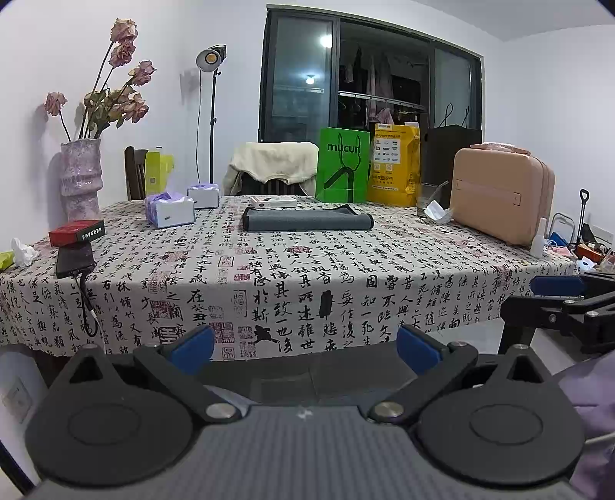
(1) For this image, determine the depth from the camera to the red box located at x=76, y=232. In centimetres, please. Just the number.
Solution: 44.5
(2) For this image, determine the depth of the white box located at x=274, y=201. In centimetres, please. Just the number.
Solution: 85.9
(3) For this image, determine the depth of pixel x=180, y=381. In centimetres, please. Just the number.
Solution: 6.9
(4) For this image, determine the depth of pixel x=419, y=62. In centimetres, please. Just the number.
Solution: 322.8
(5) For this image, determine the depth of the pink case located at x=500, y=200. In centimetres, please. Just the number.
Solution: 60.3
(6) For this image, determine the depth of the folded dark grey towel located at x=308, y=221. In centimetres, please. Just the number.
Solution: 61.8
